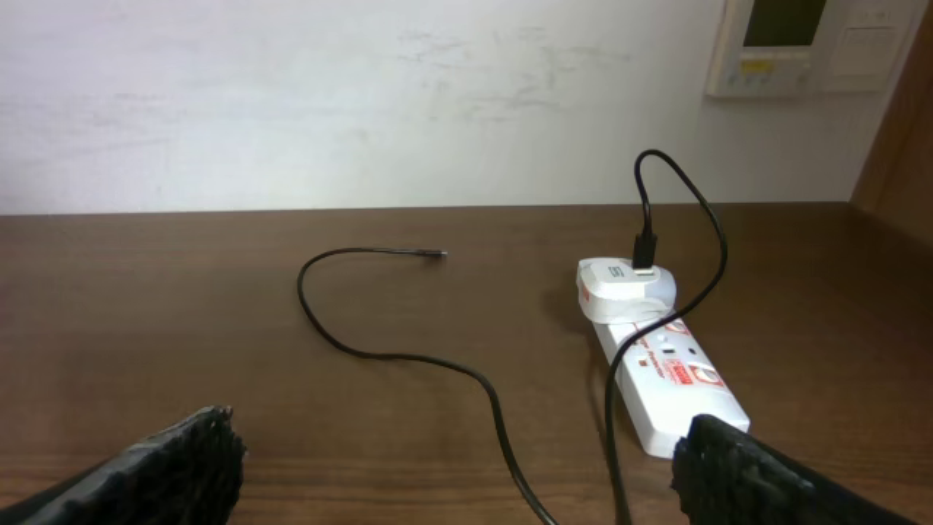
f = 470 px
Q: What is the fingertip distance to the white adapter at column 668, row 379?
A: 10.1 in
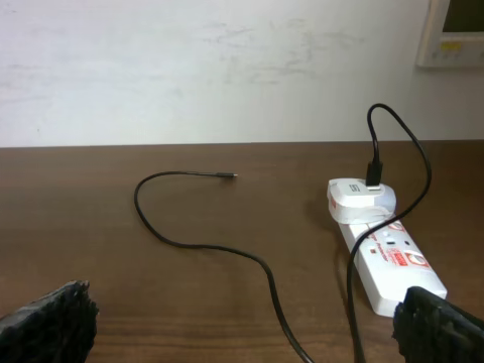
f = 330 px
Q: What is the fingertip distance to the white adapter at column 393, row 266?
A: 10.1 in
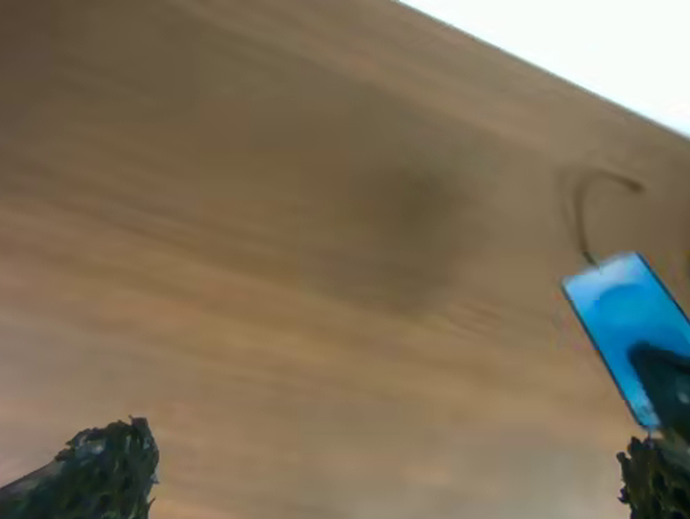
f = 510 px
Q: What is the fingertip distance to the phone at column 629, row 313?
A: 14.5 in
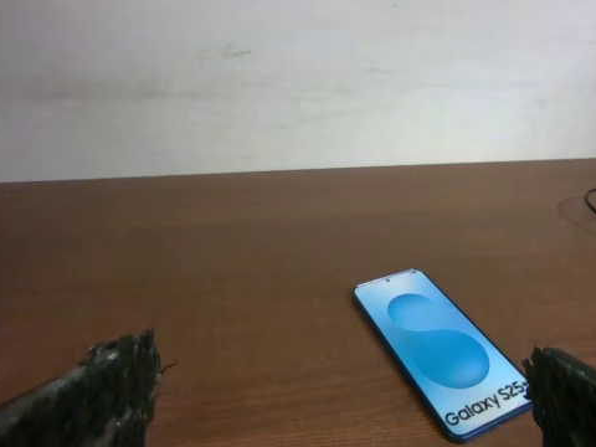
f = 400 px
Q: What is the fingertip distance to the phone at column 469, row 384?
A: 8.6 in
